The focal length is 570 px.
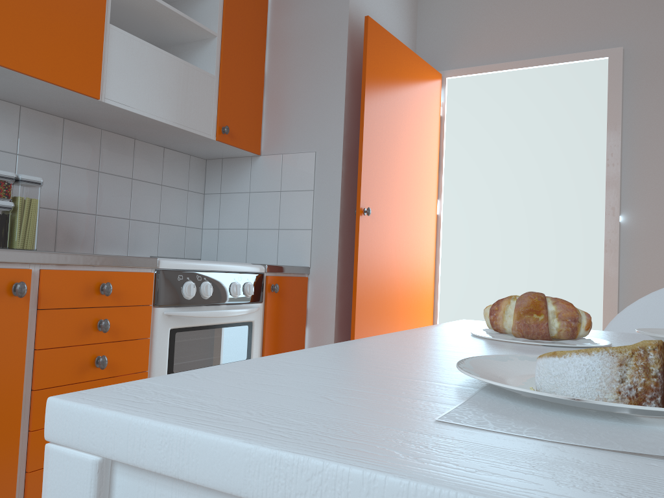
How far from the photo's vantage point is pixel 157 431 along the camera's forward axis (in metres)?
0.27

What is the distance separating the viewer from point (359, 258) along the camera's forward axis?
2.59 m

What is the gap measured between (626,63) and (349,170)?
1548 mm

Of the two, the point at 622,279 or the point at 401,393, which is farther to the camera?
the point at 622,279

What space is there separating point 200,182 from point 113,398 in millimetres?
2796

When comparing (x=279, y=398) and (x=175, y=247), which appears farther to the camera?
(x=175, y=247)

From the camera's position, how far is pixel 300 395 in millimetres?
339

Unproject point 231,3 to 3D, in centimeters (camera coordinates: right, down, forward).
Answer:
(-39, -111, 266)

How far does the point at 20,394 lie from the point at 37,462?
0.63 ft

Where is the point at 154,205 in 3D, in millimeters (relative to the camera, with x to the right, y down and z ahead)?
(-766, -179, 2751)

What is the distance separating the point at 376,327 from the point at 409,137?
1012mm

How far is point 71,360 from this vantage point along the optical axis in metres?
1.58

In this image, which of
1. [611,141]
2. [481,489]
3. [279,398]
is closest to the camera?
[481,489]

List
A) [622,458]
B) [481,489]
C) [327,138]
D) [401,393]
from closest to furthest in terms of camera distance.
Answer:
[481,489]
[622,458]
[401,393]
[327,138]

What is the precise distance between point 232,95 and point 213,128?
210mm

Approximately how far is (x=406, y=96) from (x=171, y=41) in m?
1.19

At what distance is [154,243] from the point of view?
9.04 ft

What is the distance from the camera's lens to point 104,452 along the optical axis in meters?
0.28

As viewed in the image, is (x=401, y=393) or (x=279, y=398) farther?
(x=401, y=393)

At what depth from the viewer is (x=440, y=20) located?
3442 millimetres

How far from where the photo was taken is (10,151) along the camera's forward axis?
212cm

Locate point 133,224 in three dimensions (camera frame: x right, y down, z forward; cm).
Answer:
(-83, -9, 264)

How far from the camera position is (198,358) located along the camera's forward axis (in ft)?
6.69
